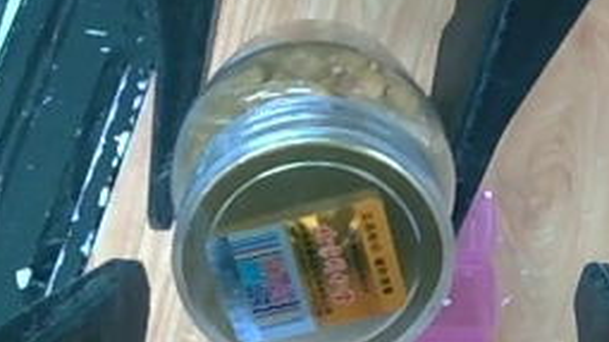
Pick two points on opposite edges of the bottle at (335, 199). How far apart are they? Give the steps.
Actual size ~ 3.9 cm
Endpoints: (175, 199), (452, 199)
Size in pixels = 452 - 175 = 277 px
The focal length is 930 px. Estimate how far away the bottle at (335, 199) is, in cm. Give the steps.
Distance from the camera = focal length * actual size / size in pixels = 930 * 3.9 / 277 = 13.1 cm
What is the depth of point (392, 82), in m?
0.161
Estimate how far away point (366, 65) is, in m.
0.161
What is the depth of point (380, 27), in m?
0.395
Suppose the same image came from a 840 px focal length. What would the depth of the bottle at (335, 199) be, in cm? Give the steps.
Distance from the camera = focal length * actual size / size in pixels = 840 * 3.9 / 277 = 11.8 cm
